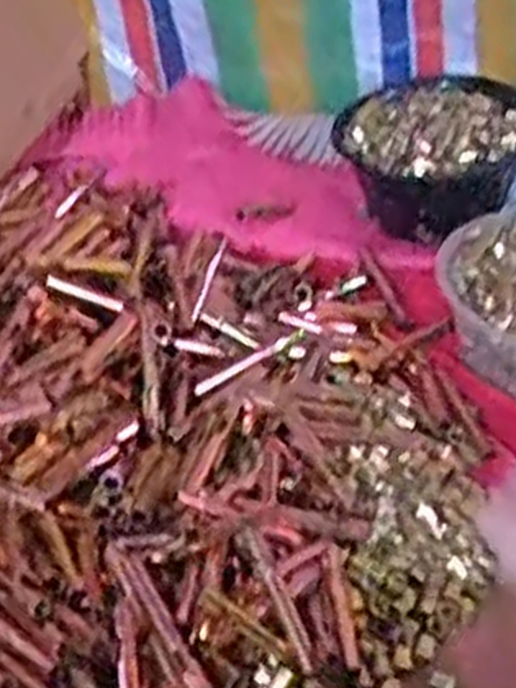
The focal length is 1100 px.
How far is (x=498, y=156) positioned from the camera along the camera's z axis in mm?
869

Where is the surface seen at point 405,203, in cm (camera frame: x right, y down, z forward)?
(12.1, -11.3, 91.3)

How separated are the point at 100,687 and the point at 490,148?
0.533 metres

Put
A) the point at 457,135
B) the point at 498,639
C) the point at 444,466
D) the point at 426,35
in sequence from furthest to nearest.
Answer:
the point at 426,35 → the point at 457,135 → the point at 444,466 → the point at 498,639

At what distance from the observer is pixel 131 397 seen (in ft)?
2.419

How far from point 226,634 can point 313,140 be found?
544 mm

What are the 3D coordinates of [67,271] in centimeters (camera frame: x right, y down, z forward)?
(-12.3, -4.6, 73.2)

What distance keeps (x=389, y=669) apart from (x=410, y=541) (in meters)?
0.088

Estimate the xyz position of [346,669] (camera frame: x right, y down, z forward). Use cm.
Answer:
(4.6, 17.1, 56.4)

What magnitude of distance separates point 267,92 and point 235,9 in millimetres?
81

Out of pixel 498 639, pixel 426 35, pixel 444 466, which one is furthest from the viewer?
pixel 426 35

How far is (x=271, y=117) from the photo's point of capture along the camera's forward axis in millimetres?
1058

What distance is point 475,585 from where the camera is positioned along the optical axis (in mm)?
624

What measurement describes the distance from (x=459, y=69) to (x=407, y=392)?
1.283 feet

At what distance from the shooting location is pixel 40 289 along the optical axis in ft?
2.300

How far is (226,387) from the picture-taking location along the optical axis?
72.7 centimetres

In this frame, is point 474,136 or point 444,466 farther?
point 474,136

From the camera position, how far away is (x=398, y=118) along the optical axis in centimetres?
89.9

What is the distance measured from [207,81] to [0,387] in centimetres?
47.8

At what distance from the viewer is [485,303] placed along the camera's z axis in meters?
0.718

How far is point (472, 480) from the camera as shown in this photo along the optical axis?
0.693 meters

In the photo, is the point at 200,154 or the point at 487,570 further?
the point at 200,154

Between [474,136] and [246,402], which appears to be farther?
[474,136]
